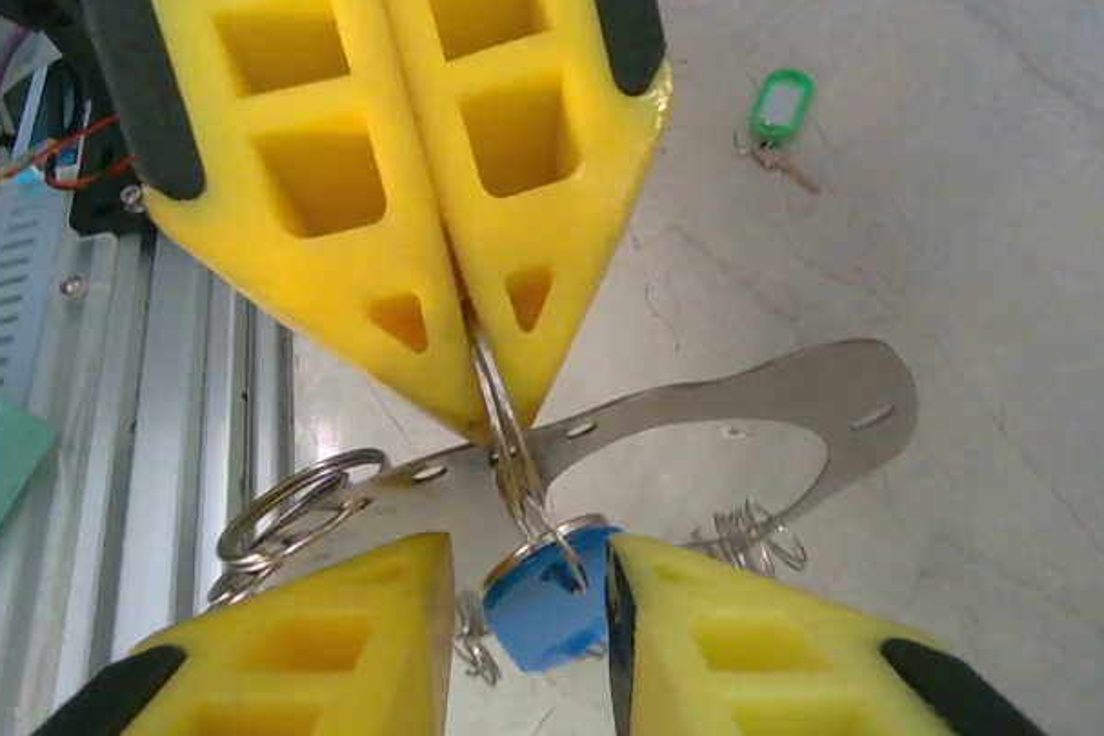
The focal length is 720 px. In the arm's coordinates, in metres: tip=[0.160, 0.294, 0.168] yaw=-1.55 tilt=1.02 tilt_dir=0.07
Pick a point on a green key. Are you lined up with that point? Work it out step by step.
Green key: pixel (779, 108)
Where the gripper would land if it went straight down: (564, 673)
Error right in the picture ≈ 0.107 m
Error up in the picture ≈ 0.231 m
Picture right, in the arm's axes = (cos(yaw), sin(yaw)) = (cos(-1.55), sin(-1.55)) = (0.021, -1.000)
Picture up, in the arm's axes = (-sin(yaw), cos(yaw)) = (1.000, 0.021)
Move = error right × picture right + error up × picture up = 0.107 × (0.021, -1.000) + 0.231 × (1.000, 0.021) = (0.233, -0.102) m
Target = tip + move = (0.160, 0.294) + (0.233, -0.102) = (0.393, 0.192) m
Length of the move = √(0.233² + (-0.102)²) = 0.254 m
Lined up (within 0.02 m)? 0.254 ≥ 0.02, so no
